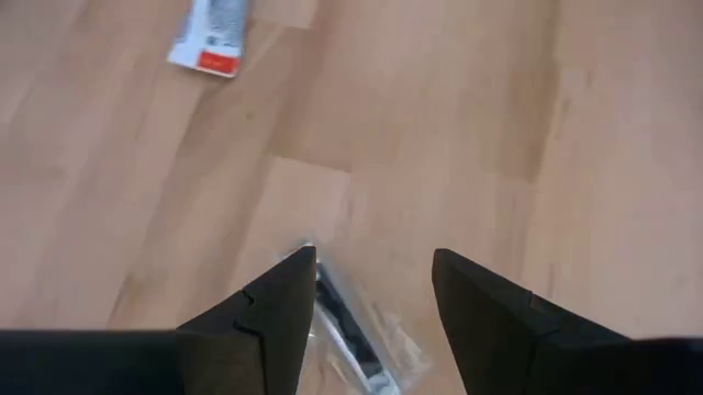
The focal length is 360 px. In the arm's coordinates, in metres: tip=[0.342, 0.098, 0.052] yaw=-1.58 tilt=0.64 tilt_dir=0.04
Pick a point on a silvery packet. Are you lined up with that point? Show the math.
Silvery packet: at (354, 325)
Going straight down, the gripper lands at: (377, 274)
Error right in the picture ≈ -0.011 m
Error up in the picture ≈ -0.023 m
Picture right, in the arm's axes = (cos(yaw), sin(yaw)) = (cos(-1.58), sin(-1.58)) = (-0.009, -1.000)
Picture up, in the arm's axes = (-sin(yaw), cos(yaw)) = (1.000, -0.009)
Move = error right × picture right + error up × picture up = -0.011 × (-0.009, -1.000) + (-0.023) × (1.000, -0.009) = (-0.023, 0.011) m
Goal = tip + move = (0.342, 0.098) + (-0.023, 0.011) = (0.319, 0.109) m
Length of the move = √((-0.023)² + 0.011²) = 0.025 m
Lined up (within 0.02 m)? 0.025 ≥ 0.02, so no
